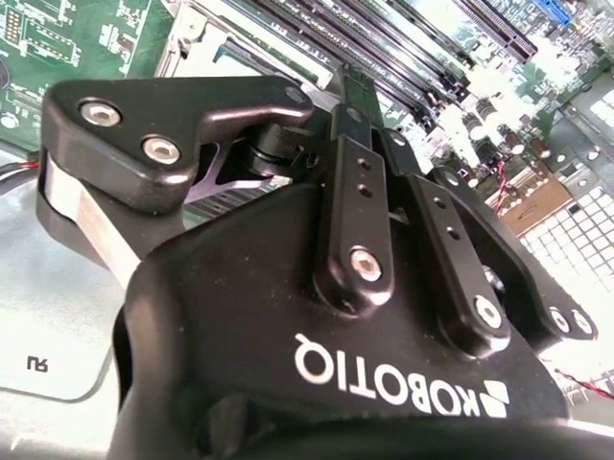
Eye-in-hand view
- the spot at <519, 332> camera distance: 8.6 cm
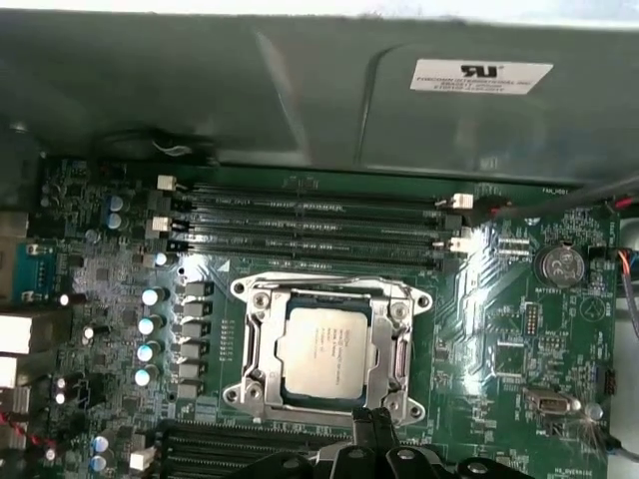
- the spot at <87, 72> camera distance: 11.3 cm
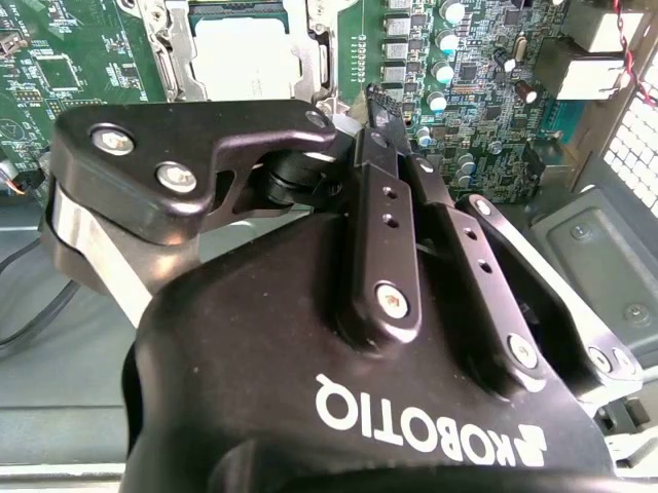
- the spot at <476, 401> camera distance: 6.3 cm
